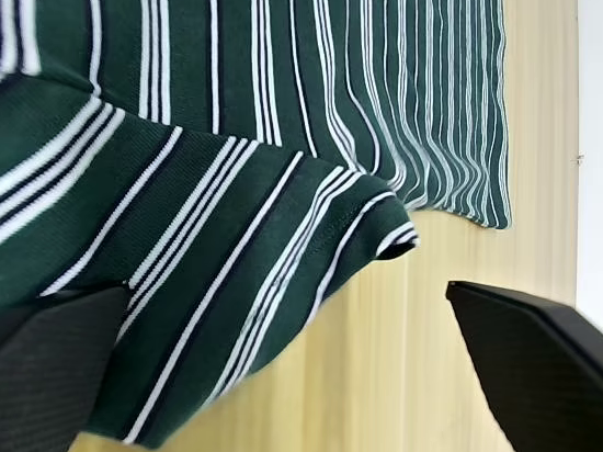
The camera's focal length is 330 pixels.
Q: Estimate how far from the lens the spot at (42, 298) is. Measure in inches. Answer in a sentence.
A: It's 2.4 in away.
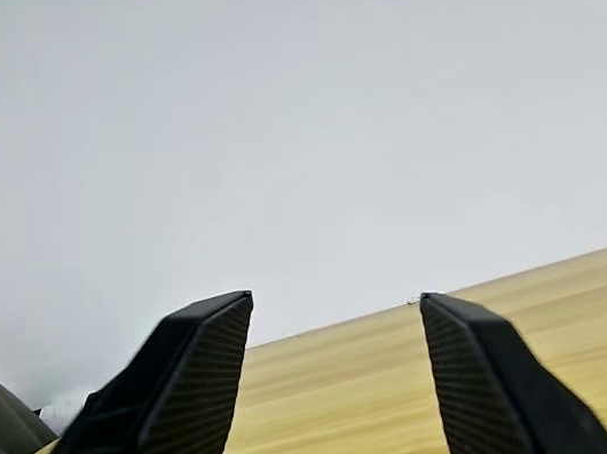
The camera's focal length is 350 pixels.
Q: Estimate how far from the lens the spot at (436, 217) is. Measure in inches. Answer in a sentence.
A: It's 28.2 in away.
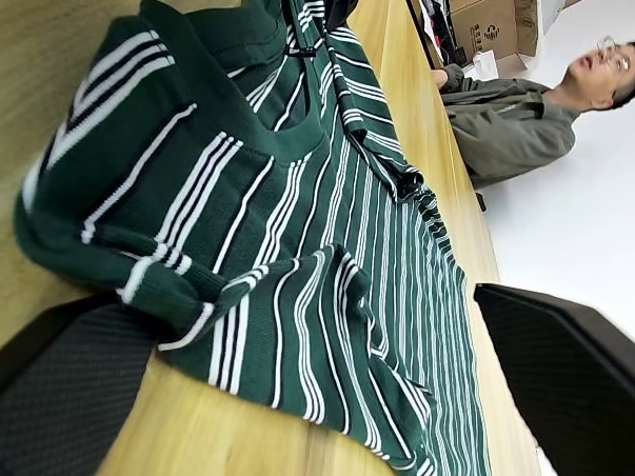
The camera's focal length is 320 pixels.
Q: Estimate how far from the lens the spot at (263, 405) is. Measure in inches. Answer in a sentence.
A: It's 4.5 in away.
